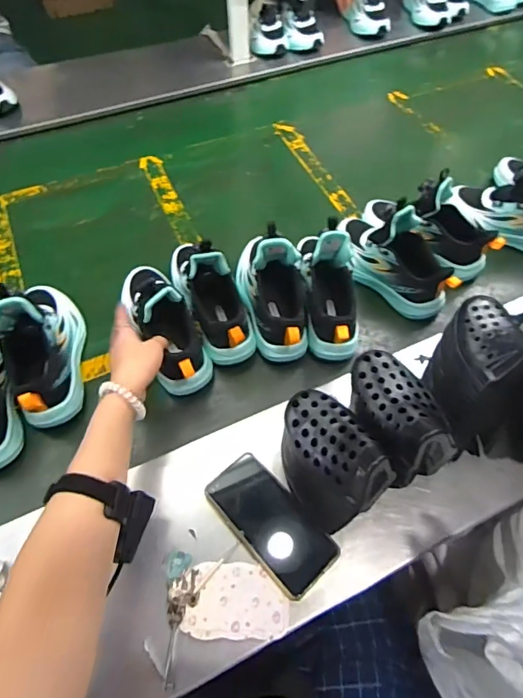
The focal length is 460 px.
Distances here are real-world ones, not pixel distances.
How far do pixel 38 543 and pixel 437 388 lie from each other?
44.9 cm

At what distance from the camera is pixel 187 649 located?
48.2 cm

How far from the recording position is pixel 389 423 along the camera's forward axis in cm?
45.4

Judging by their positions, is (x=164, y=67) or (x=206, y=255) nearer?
(x=206, y=255)

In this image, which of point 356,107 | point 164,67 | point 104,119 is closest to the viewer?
point 104,119

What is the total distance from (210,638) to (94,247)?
62.2cm

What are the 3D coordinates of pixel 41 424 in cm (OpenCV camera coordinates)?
(-28.1, 9.5, 60.1)

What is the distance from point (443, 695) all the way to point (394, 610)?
99mm

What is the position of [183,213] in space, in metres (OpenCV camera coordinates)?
(-0.144, -0.250, 0.842)

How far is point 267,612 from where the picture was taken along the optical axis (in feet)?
1.64

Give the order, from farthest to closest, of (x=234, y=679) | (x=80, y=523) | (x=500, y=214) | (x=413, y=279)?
(x=500, y=214), (x=413, y=279), (x=234, y=679), (x=80, y=523)

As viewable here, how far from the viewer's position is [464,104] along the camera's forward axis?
3.680 feet

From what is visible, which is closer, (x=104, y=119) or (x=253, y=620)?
(x=253, y=620)

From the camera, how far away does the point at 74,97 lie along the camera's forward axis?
1.32 metres

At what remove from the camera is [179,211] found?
2.767 feet

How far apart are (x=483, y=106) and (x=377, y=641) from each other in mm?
1166

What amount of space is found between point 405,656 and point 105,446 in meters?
0.46

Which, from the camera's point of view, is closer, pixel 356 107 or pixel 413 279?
pixel 413 279

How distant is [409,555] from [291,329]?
296mm

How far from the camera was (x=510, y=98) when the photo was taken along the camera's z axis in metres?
1.08

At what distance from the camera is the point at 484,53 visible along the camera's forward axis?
4.075 feet

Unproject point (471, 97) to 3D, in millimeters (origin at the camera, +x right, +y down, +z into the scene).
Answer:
(529, -636, 1122)

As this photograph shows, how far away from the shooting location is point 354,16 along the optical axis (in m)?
1.14
